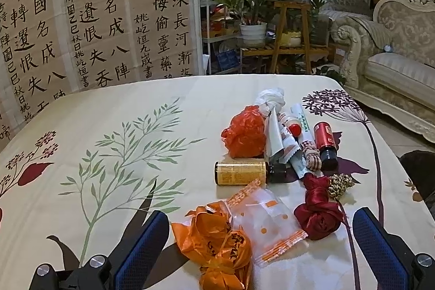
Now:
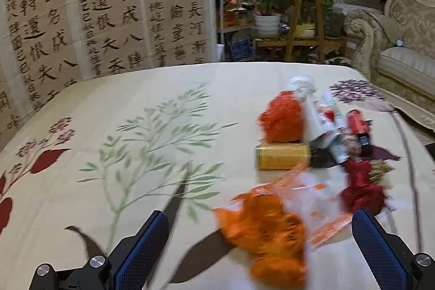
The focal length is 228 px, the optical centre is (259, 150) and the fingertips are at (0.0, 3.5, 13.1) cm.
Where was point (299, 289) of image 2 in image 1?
out of view
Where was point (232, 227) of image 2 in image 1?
[185, 241]
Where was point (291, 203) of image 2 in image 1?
[243, 219]
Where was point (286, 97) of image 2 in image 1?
[248, 113]
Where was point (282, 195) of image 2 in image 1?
[234, 212]
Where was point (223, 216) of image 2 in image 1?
[178, 230]
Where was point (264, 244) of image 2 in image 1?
[209, 259]
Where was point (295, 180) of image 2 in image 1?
[249, 196]
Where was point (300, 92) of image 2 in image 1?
[268, 105]
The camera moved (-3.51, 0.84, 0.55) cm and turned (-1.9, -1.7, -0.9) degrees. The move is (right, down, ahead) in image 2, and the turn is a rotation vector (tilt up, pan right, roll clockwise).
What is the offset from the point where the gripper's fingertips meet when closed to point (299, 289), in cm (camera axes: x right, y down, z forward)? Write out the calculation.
Same point in image 1: out of view, so can't triangulate
Estimated depth: about 14.0 cm
Right of the camera: about 2.8 cm
Down from the camera: about 10.0 cm
Offset = (right, down, depth) - fingertips = (2.8, 10.0, 14.0) - (0.0, 3.5, 13.1) = (2.8, 6.5, 0.9) cm
If I closed now, would that point be between the fingertips? no
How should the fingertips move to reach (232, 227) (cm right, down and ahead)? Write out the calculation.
Same point in image 1: (185, 241)
Lens distortion: too large to triangulate
Estimated depth: about 16.5 cm
Right of the camera: about -2.1 cm
Down from the camera: about 5.8 cm
Offset = (right, down, depth) - fingertips = (-2.1, 5.8, 16.5) - (0.0, 3.5, 13.1) = (-2.1, 2.3, 3.4) cm
If I closed now, would that point be between the fingertips? no
